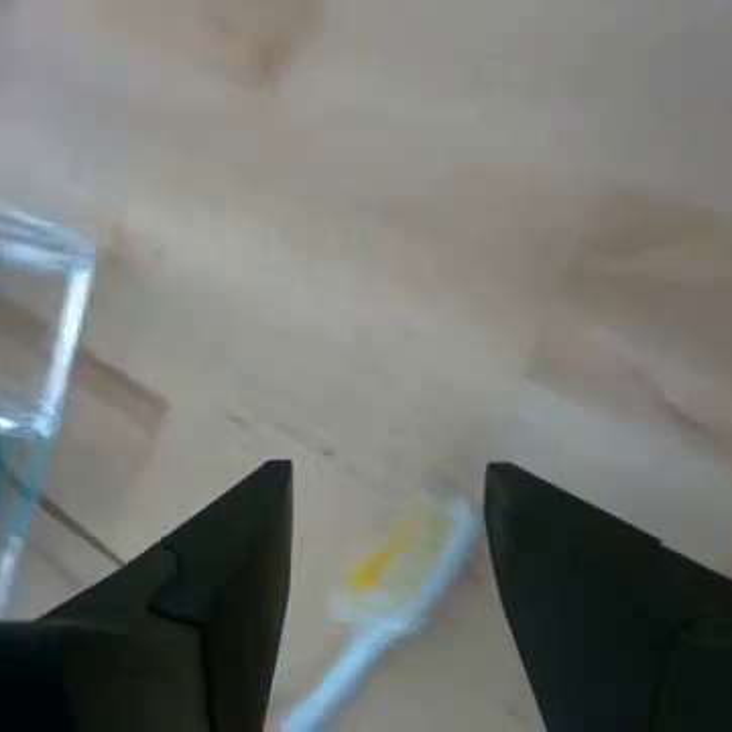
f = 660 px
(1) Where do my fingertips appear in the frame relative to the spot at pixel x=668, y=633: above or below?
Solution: Above.
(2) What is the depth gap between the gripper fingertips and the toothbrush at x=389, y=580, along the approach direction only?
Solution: 23 mm.
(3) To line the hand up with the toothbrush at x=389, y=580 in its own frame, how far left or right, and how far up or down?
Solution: 3 mm right, then 36 mm down.
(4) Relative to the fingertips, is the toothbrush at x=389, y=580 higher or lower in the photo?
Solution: Lower.
